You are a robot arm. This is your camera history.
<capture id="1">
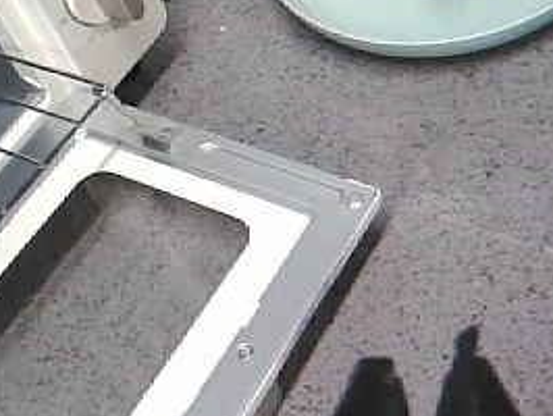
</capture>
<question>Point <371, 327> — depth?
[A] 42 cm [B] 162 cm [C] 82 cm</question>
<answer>A</answer>
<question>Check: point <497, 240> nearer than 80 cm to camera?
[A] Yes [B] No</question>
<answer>A</answer>
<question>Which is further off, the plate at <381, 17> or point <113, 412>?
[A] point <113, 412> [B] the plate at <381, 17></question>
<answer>B</answer>
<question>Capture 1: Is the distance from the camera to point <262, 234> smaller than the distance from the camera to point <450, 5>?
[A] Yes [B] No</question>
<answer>A</answer>
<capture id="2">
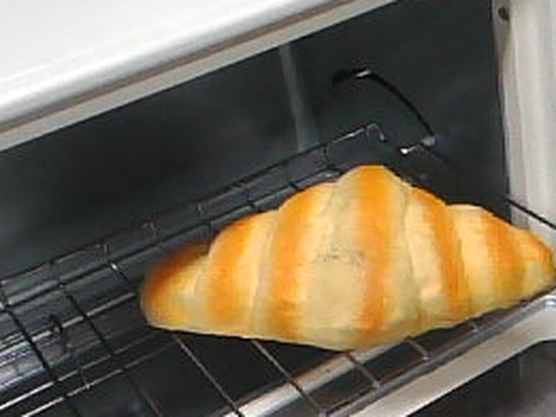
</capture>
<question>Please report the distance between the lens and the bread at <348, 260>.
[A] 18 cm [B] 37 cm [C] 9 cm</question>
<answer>B</answer>
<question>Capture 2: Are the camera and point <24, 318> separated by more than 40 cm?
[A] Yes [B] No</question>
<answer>A</answer>
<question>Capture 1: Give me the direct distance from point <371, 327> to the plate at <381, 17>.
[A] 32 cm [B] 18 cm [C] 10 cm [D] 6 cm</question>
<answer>B</answer>
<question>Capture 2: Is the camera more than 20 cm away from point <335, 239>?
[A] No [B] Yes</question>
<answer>B</answer>
